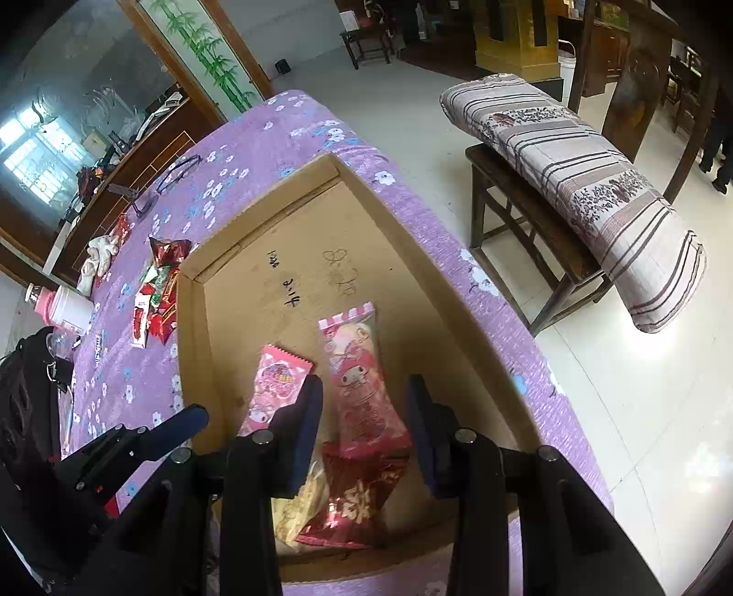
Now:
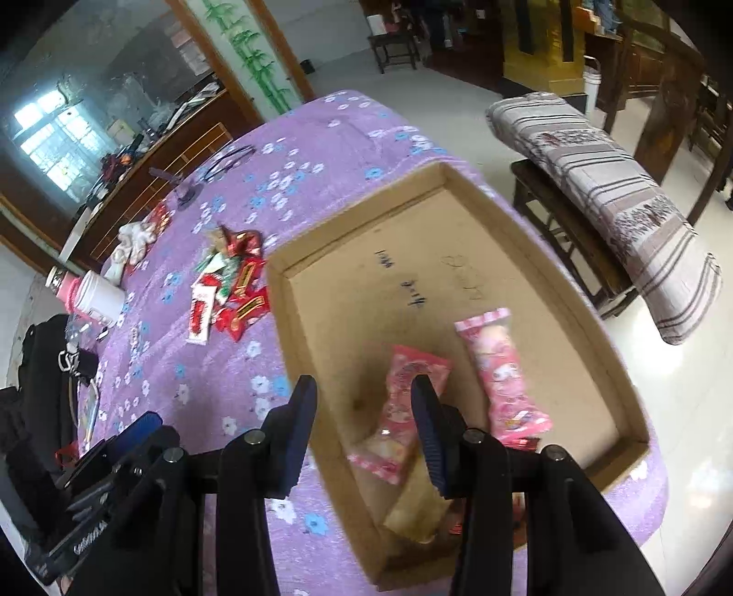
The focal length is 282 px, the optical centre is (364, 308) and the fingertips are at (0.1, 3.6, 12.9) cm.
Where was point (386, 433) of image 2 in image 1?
[246, 431]
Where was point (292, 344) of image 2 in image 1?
[192, 346]
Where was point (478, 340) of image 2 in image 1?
[333, 340]
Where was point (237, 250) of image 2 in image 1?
[163, 260]
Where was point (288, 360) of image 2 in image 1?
[182, 361]
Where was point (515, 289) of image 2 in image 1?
[391, 282]
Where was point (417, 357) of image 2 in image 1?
[282, 358]
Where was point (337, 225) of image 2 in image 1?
[234, 230]
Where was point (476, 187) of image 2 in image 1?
[363, 175]
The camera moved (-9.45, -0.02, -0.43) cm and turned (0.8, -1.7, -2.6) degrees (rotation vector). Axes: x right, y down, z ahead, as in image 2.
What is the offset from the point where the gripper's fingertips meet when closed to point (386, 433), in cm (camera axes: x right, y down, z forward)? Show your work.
Same point in image 1: (246, 431)
Lens distortion: too large to triangulate
Depth by eye ≈ 17.7 cm
Right of the camera ≈ 1.5 cm
Down from the camera ≈ 8.4 cm
Offset = (right, down, depth) - fingertips = (1.5, 8.4, 17.7) - (0.1, 3.6, 12.9) = (1.4, 4.8, 4.8) cm
Between the fingers? no
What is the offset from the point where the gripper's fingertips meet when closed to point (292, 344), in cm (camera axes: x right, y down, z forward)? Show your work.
Same point in image 1: (192, 346)
Lens distortion: too large to triangulate
Depth by eye ≈ 23.5 cm
Right of the camera = (x - centre x) · depth / focal length = (292 - 364) · 23.5 / 282 = -6.0 cm
Down from the camera = (y - centre y) · depth / focal length = (344 - 308) · 23.5 / 282 = 3.0 cm
Offset = (right, down, depth) - fingertips = (-6.0, 3.0, 23.5) - (0.1, 3.6, 12.9) = (-6.1, -0.6, 10.6) cm
Between the fingers? no
